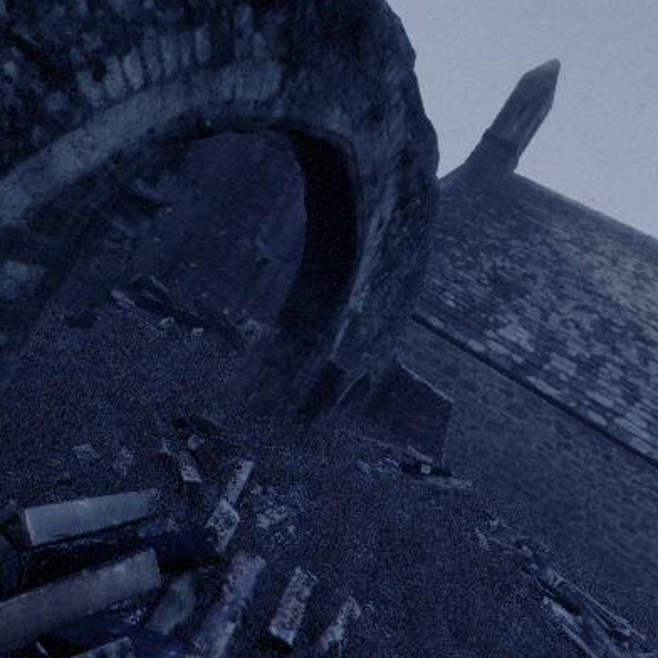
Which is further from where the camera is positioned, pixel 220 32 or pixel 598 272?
pixel 598 272

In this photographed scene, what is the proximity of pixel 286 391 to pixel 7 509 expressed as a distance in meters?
4.72

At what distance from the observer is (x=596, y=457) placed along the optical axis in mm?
12849

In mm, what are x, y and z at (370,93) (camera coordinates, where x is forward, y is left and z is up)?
(5080, -367, 2215)

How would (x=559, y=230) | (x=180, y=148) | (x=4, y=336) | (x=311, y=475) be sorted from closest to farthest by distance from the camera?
(x=4, y=336), (x=311, y=475), (x=180, y=148), (x=559, y=230)

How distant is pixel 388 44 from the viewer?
488 centimetres

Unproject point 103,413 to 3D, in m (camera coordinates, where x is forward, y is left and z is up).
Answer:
(4.96, 2.16, -0.81)

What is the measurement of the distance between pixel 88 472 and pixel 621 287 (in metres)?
16.4

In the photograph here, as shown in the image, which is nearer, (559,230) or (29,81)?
(29,81)

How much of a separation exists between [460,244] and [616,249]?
17.7 feet

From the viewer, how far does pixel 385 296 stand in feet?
28.4

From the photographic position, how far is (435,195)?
798cm

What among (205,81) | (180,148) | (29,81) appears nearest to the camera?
(29,81)

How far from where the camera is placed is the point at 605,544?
1267 cm

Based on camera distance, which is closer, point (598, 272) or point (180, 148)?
point (180, 148)

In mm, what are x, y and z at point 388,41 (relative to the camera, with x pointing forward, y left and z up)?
(4852, -514, 2576)

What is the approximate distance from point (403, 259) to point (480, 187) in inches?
470

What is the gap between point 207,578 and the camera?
11.6ft

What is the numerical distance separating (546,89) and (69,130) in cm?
2000

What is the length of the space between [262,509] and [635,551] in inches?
427

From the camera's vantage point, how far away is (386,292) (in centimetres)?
862

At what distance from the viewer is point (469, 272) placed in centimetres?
1564

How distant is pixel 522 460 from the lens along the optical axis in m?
13.3
